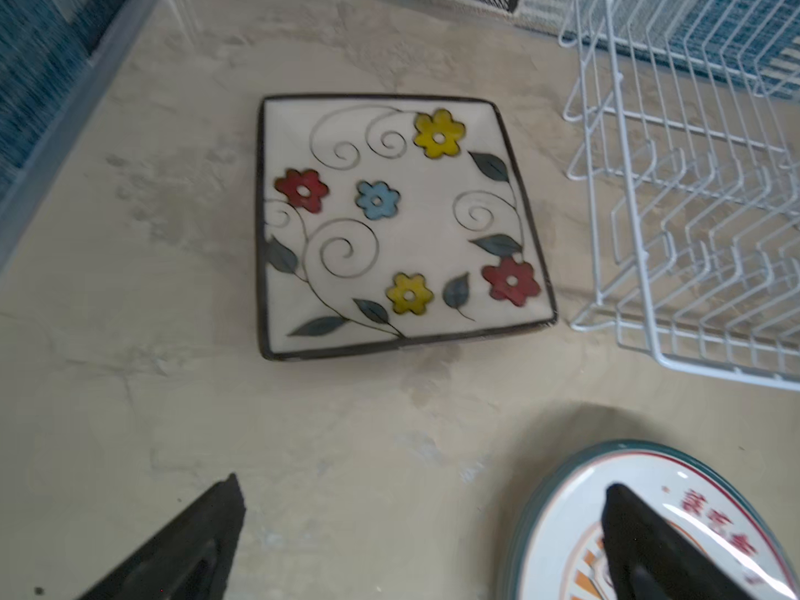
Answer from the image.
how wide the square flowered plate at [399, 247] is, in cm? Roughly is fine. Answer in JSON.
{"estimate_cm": 21}

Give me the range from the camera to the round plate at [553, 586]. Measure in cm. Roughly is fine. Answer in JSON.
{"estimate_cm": 24}

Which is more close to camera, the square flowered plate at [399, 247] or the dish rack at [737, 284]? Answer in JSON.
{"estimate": "square flowered plate"}

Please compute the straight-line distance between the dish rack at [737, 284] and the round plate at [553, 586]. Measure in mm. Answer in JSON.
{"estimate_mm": 325}

